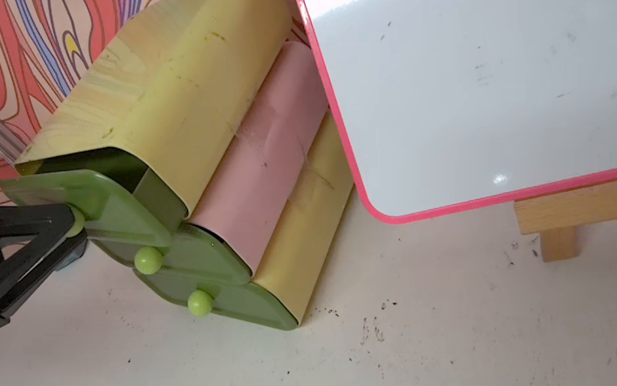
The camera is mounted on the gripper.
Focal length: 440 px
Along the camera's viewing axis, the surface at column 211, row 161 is 12 in out.
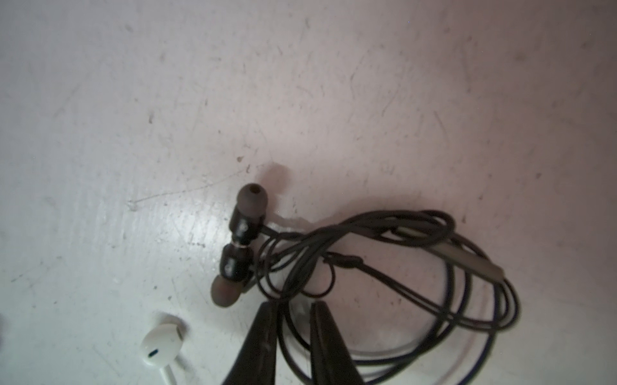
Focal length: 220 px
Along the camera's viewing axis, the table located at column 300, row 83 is 3 in out.
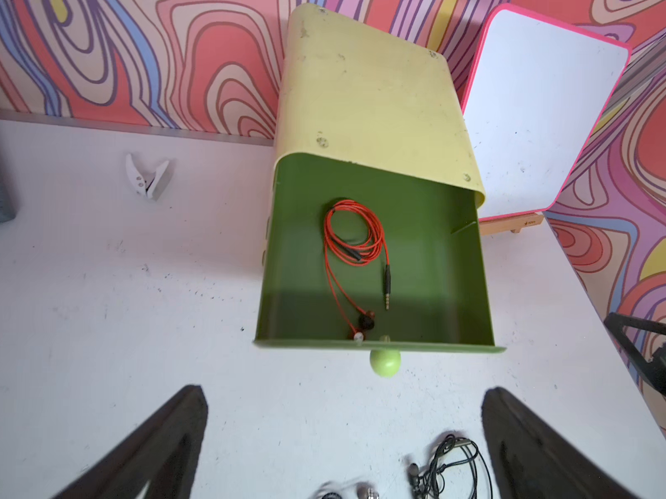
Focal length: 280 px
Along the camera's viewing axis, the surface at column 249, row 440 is 12 in out.
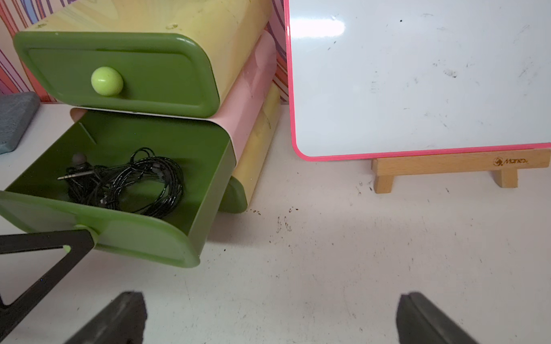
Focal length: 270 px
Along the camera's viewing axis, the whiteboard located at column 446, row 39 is 12 in out.
